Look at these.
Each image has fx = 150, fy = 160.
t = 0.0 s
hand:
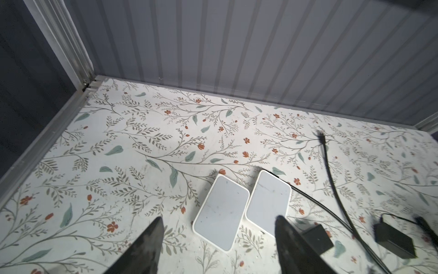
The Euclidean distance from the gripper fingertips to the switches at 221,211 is 17.9 cm.
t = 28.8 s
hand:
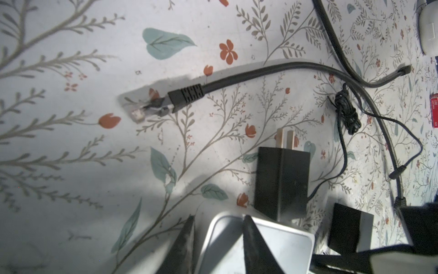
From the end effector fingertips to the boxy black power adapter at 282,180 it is 5.3 cm.
